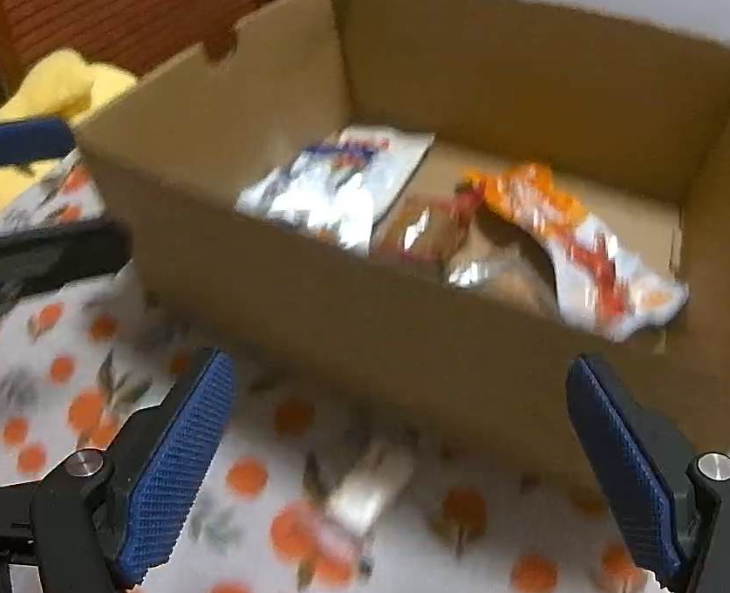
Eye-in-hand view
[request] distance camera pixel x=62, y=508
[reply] Roughly 0.069 metres.
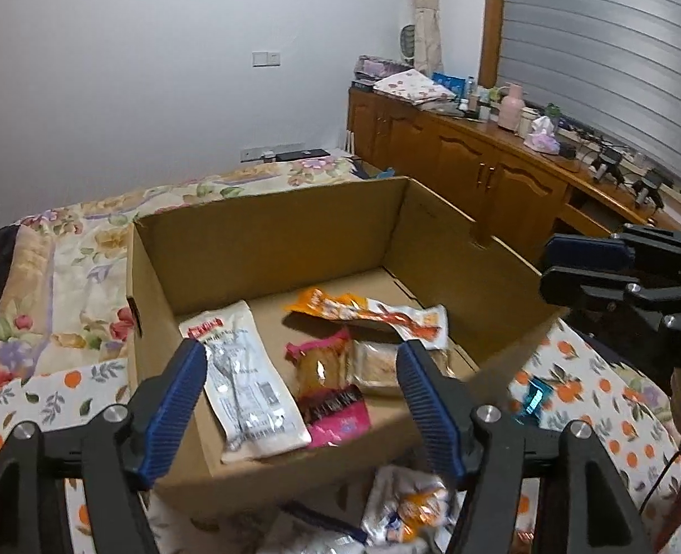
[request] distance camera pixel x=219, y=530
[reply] Roughly 0.182 metres.
